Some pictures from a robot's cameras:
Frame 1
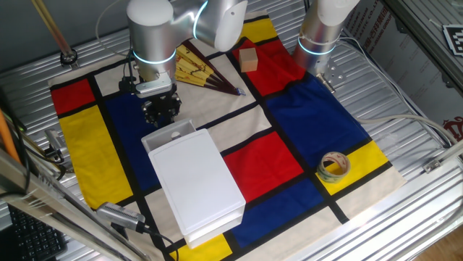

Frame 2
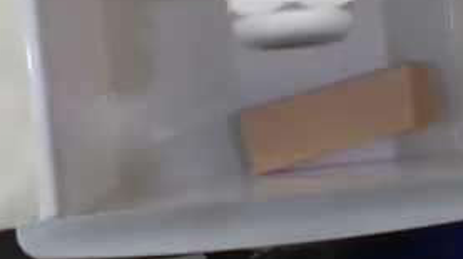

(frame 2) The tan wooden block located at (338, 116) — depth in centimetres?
About 28.3cm
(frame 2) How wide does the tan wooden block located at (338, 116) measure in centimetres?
About 2.7cm
